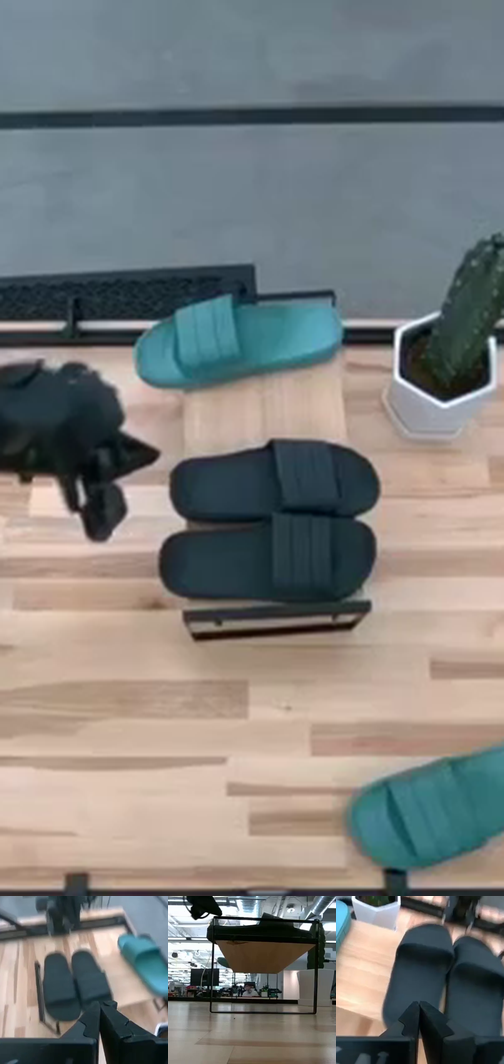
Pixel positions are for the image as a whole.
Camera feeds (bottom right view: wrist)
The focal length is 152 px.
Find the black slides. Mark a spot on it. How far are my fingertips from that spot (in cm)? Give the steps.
Where the fingertips would meet: at (420, 1007), depth ≈ 11.0 cm
Black slides: at (443, 984), depth ≈ 23.7 cm
Ahead = object depth - fingertip depth = 23.7 - 11.0 = 12.7 cm
Right of the fingertips ≈ 4.8 cm
Down from the fingertips ≈ -1.4 cm
Straight-line distance = √(ahead² + right² + down²) = √(12.7² + 4.8² + (-1.4)²) = 13.6 cm
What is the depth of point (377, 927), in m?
0.331
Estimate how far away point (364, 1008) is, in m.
0.229
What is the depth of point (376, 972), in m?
0.267
